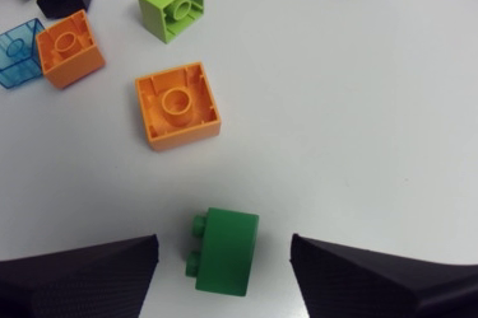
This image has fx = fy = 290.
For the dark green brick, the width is 2.0cm.
